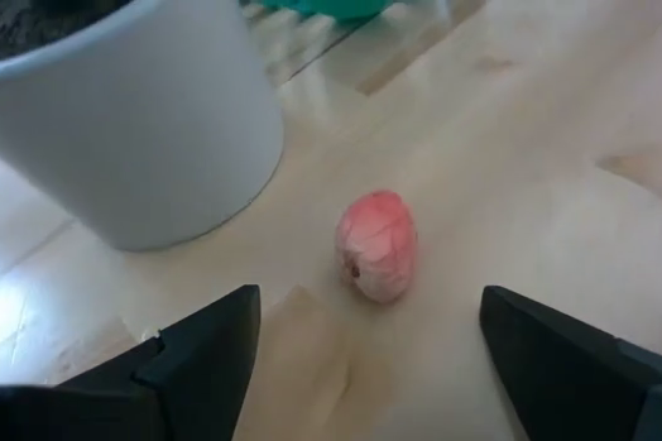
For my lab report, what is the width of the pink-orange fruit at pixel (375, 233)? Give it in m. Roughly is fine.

0.02

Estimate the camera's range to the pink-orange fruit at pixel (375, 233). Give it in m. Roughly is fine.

0.11

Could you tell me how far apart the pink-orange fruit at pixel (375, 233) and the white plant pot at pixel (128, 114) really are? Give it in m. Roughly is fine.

0.07

